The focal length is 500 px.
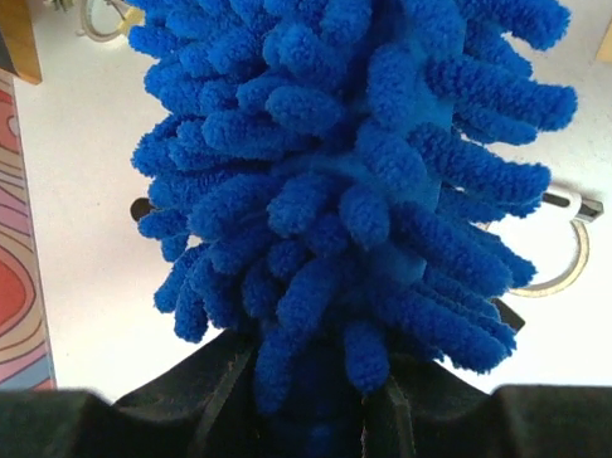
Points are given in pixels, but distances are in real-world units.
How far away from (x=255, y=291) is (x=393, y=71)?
0.05 meters

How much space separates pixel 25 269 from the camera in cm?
69.5

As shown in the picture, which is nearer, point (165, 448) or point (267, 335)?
point (165, 448)

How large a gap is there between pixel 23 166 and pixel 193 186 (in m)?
0.75

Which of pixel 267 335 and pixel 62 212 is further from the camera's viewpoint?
pixel 62 212

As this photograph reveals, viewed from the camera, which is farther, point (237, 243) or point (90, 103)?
point (90, 103)

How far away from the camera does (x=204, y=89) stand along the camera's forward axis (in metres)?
0.11

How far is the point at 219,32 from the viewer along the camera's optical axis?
11.1cm

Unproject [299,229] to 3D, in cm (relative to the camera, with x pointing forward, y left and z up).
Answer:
(9.7, 0.1, 0.0)

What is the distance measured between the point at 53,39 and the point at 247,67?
0.70 metres

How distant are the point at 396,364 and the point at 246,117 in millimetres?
56

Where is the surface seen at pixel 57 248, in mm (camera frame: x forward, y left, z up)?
(636, 318, -25)

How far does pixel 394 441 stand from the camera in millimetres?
72

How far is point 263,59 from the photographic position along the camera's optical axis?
0.10 m

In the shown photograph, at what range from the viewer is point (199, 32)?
0.11 m

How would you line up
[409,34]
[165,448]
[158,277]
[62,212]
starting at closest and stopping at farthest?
1. [165,448]
2. [409,34]
3. [158,277]
4. [62,212]

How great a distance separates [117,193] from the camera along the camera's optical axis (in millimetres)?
611

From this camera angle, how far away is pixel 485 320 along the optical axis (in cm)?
10.0

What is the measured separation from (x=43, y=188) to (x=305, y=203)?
0.66 metres

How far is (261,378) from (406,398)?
3.6cm

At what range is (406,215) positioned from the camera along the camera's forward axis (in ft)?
0.32

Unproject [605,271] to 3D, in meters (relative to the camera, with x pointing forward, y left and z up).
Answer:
(0.413, -0.255, -0.036)

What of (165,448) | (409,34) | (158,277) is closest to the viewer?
(165,448)
